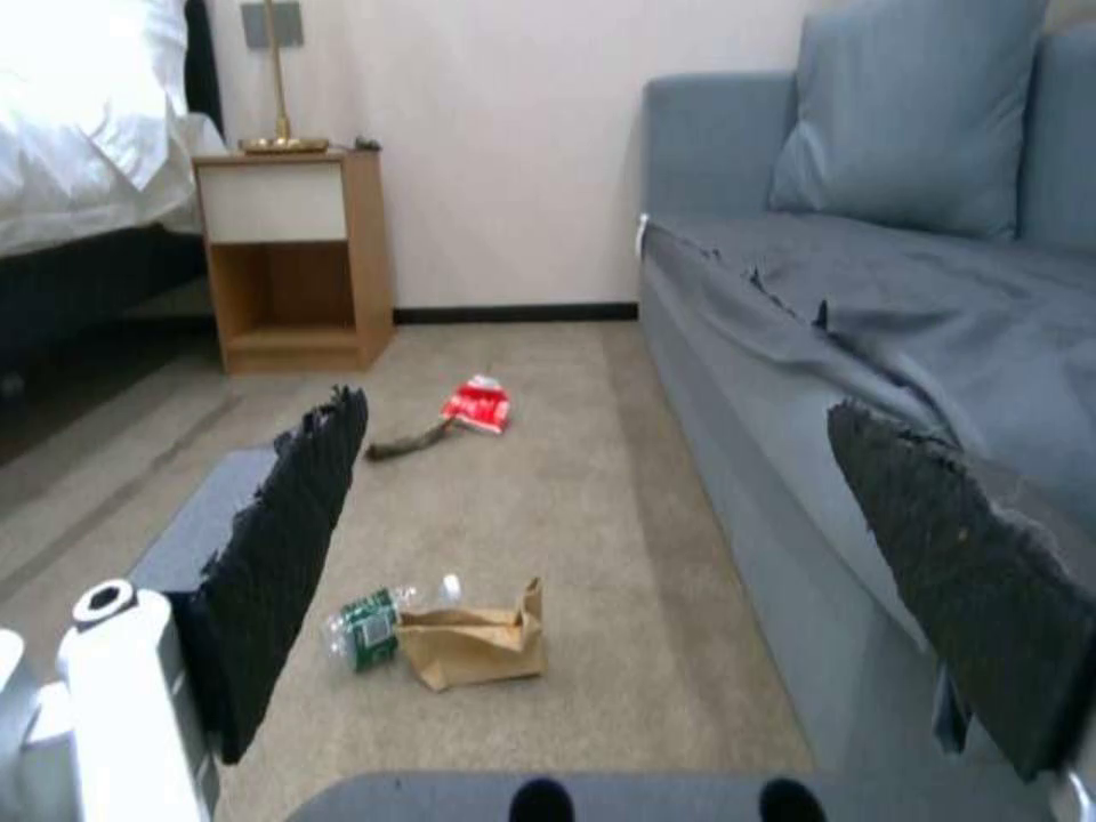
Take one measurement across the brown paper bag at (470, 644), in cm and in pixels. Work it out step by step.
True size ≈ 16.0 cm
Opposite edges: (410, 661), (541, 625)
Apparent size = √((541 - 410)² + (661 - 625)²) = 136 px
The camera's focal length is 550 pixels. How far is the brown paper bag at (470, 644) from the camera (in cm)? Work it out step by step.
Depth = focal length × true size / apparent size = 550 × 16.0 / 136 = 64.7 cm
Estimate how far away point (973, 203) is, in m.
1.06
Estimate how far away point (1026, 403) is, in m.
0.41
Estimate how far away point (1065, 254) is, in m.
0.90
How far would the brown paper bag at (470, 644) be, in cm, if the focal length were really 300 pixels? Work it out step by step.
Depth = focal length × true size / apparent size = 300 × 16.0 / 136 = 35.3 cm
